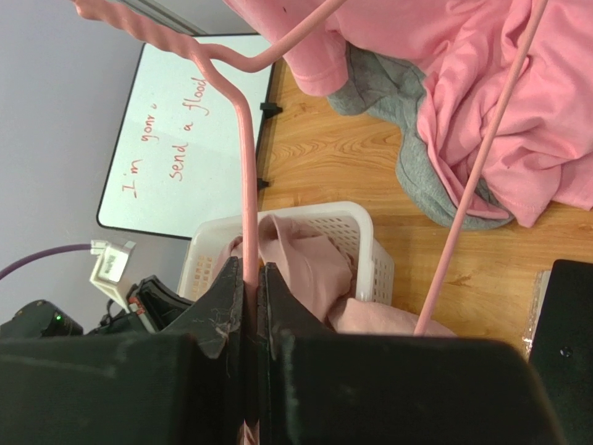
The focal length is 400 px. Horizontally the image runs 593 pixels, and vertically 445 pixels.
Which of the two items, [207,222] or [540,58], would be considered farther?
[207,222]

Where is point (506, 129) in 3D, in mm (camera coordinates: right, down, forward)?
(179, -80, 360)

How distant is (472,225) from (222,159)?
455mm

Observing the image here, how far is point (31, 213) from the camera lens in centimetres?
70.8

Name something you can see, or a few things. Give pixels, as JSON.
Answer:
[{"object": "bare pink hanger", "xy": [244, 167]}]

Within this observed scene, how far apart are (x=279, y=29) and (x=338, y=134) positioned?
25.5 cm

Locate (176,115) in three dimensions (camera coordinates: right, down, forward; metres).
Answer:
(-0.234, -0.207, 0.751)

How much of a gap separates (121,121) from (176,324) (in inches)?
31.28

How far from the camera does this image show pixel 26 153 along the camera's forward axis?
2.297 ft

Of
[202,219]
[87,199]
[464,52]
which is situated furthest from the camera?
[87,199]

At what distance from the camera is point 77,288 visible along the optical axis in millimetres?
766

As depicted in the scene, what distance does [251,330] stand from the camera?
97mm

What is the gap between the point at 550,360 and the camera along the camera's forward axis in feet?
1.110

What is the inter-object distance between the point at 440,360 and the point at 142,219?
73.4cm

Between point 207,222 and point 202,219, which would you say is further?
point 202,219

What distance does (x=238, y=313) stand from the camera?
8.9 cm

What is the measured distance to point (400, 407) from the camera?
0.032 meters

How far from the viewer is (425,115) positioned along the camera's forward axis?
37.6 cm
